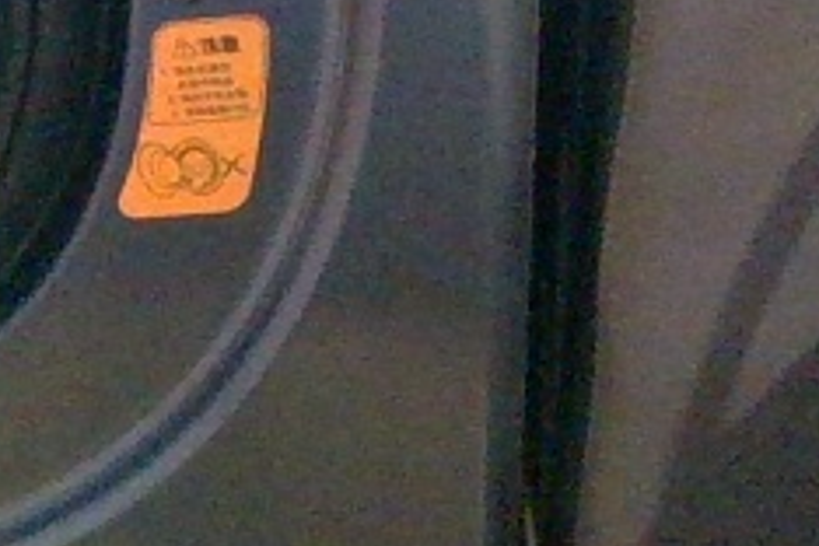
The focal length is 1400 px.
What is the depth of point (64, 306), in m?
0.41
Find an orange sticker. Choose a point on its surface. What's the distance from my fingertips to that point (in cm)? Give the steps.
Where the fingertips would meet: at (457, 466), depth ≈ 10.0 cm
Orange sticker: at (194, 169), depth ≈ 38.1 cm
Forward = object depth - fingertip depth = 38.1 - 10.0 = 28.1 cm
Right of the fingertips ≈ -5.0 cm
Down from the fingertips ≈ -1.8 cm
Total distance = √(forward² + right² + down²) = √(28.1² + (-5.0)² + (-1.8)²) = 28.6 cm
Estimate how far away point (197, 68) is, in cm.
36.4
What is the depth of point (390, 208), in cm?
38.2
